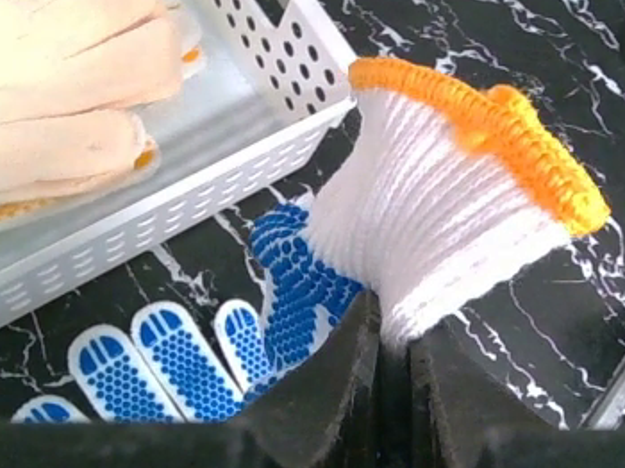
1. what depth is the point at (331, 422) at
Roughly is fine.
3 inches
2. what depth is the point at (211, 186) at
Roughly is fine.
13 inches
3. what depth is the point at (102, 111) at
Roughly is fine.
14 inches
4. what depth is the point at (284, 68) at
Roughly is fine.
15 inches
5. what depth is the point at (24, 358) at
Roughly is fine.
13 inches
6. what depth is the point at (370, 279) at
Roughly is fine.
5 inches
